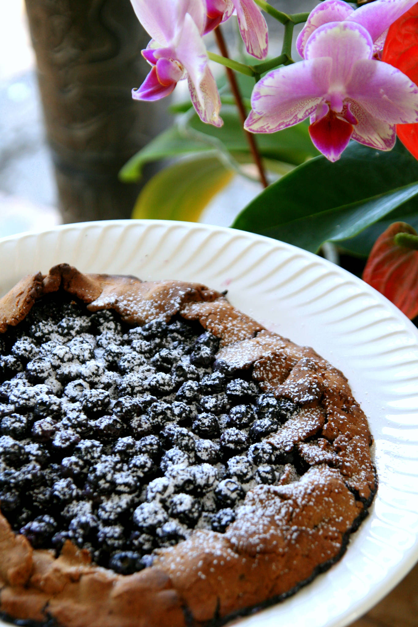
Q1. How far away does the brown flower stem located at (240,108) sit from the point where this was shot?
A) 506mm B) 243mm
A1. A

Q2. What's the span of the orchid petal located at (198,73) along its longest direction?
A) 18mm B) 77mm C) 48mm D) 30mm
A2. C

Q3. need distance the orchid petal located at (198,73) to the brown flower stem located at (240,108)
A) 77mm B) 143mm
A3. B

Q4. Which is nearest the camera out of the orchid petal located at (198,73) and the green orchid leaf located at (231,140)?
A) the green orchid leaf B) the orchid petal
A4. B

